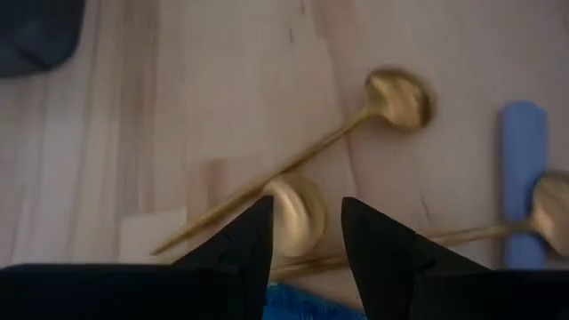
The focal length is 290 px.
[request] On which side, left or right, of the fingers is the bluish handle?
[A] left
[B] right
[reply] [B]
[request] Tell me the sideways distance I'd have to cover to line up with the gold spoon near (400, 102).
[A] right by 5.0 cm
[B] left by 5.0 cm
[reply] [A]
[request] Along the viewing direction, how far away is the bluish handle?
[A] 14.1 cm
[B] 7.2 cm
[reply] [A]
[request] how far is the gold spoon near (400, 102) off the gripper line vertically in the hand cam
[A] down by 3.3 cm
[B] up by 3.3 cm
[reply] [B]
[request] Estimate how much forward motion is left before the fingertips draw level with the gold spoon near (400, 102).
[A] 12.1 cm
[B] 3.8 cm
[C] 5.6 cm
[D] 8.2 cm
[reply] [C]
